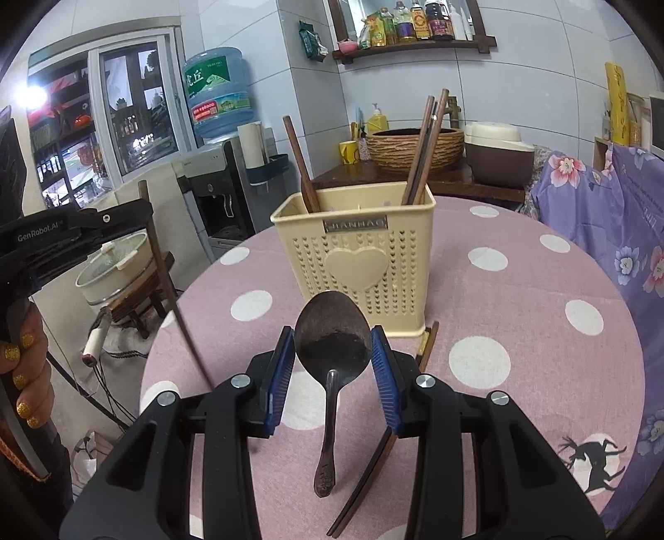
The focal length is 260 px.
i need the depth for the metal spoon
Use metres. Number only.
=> 0.119
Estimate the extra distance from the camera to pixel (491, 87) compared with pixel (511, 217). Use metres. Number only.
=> 0.287
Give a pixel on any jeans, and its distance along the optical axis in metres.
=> Can't see any jeans
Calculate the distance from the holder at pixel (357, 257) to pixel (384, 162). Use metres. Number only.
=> 0.739
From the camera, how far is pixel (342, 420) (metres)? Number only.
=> 0.207
